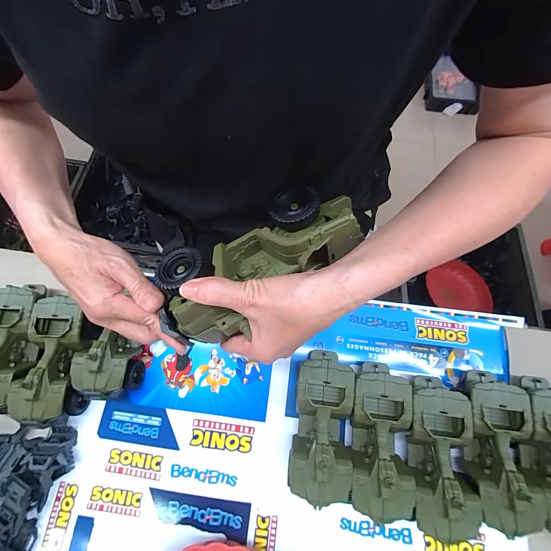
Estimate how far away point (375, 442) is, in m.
0.354
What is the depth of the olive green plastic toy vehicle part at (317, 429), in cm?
39.6
